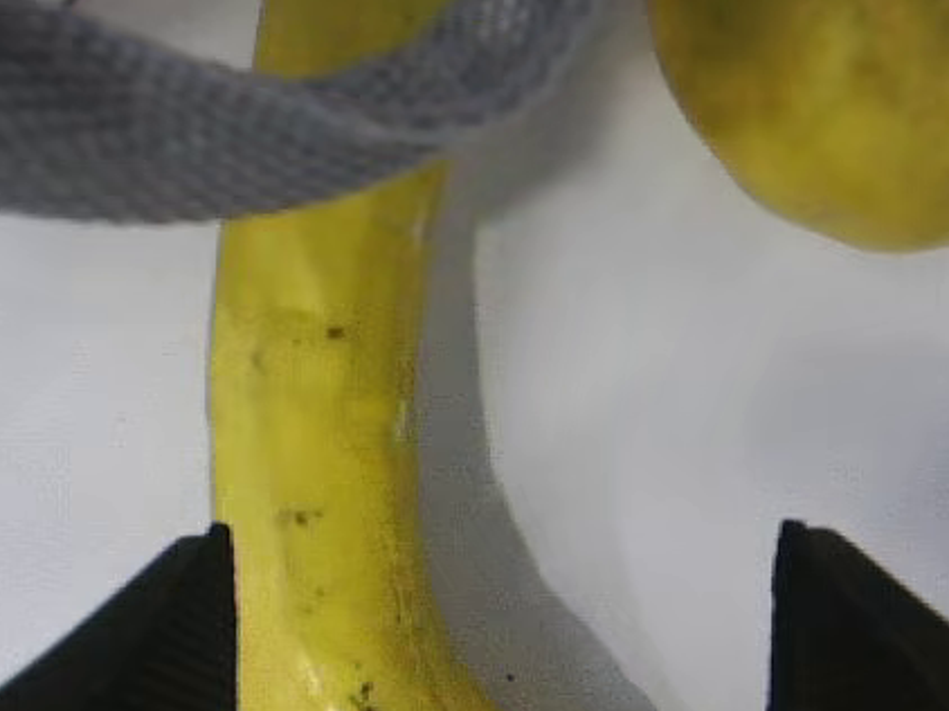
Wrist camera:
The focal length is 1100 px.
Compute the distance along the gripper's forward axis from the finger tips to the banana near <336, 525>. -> Roughly 5.6 cm
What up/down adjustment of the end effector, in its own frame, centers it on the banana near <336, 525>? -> Down 2.5 cm
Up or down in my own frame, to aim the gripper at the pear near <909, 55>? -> Up
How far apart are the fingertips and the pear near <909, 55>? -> Roughly 8.9 cm
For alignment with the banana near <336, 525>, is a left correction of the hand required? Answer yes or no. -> Yes
